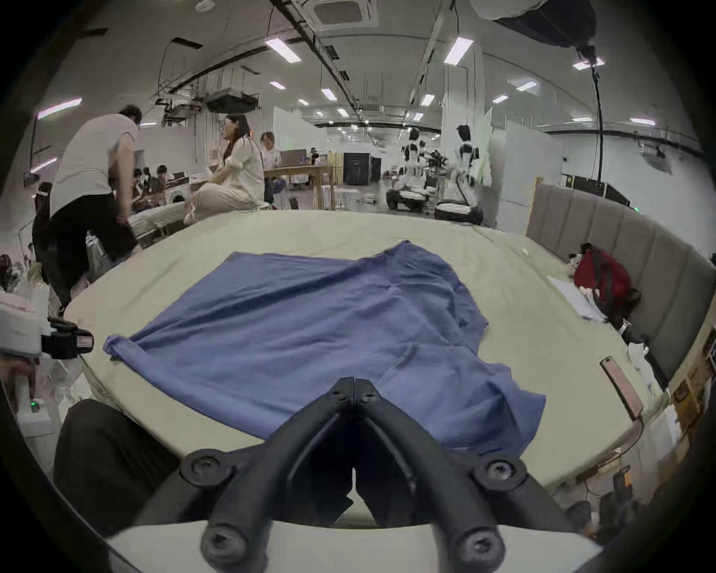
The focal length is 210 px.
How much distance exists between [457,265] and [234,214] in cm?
124.2

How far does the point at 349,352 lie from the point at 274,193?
2843 mm

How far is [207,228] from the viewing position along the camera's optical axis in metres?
0.868

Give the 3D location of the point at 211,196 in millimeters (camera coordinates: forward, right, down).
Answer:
(1093, -962, -594)

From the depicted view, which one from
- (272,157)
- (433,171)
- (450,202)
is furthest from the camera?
(433,171)

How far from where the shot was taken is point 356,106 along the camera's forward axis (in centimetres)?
592.1

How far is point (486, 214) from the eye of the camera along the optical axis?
294.4 centimetres

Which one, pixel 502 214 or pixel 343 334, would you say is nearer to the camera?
pixel 343 334

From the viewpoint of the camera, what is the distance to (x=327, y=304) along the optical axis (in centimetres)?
36.3

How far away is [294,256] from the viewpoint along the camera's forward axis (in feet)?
1.786

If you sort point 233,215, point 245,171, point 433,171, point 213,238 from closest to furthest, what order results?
point 213,238 → point 233,215 → point 245,171 → point 433,171

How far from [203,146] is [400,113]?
6922mm

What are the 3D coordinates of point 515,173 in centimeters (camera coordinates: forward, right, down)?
(215.9, 220.7, -158.6)

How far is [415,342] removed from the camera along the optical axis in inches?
11.07

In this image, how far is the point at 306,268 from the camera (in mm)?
482

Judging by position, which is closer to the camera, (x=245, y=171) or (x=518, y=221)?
(x=245, y=171)

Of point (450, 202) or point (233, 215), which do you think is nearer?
point (233, 215)

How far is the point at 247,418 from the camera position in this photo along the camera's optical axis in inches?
7.08

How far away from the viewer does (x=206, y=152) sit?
4825 millimetres

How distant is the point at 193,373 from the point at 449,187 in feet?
13.138

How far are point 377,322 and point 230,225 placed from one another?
931 mm

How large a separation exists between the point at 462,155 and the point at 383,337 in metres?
2.966

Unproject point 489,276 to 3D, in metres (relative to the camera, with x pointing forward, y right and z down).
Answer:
(0.502, 0.352, -0.026)
